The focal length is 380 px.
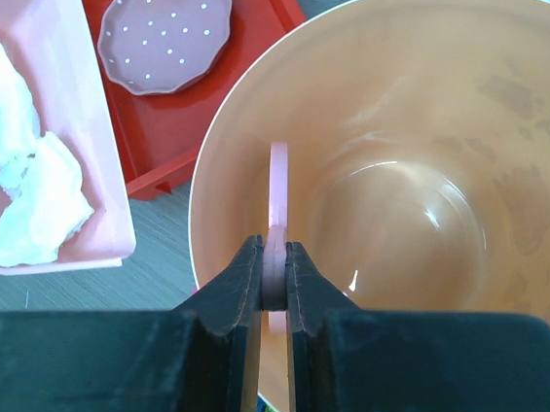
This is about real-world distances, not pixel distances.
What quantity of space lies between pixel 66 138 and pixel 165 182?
254 mm

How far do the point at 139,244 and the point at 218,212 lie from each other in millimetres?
294

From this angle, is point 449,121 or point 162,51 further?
point 162,51

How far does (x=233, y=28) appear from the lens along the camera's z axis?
0.500 metres

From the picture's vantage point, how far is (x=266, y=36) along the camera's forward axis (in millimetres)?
485

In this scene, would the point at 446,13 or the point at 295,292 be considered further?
the point at 446,13

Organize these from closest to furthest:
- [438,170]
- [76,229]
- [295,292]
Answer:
[295,292] < [76,229] < [438,170]

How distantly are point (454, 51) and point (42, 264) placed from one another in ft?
0.886

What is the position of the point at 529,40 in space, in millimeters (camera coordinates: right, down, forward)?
(136, -89, 198)

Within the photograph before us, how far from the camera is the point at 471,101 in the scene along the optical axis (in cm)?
27.5

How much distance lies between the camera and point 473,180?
36.9cm

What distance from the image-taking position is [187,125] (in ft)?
1.615

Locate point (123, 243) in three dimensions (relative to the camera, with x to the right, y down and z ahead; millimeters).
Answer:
(-73, 18, 184)

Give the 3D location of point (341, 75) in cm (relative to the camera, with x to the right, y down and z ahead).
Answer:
(4.4, -8.6, 24.9)

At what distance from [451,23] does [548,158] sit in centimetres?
12.1

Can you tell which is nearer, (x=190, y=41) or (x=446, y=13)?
(x=446, y=13)

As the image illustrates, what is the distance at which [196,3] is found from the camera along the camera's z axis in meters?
0.508

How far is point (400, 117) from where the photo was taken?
0.324m

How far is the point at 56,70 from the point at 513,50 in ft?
0.805

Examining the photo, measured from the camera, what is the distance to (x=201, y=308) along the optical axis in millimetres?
80

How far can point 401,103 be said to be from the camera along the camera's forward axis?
301mm

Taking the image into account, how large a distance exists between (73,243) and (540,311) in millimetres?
304

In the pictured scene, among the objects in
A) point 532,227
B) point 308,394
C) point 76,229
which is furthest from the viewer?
point 532,227
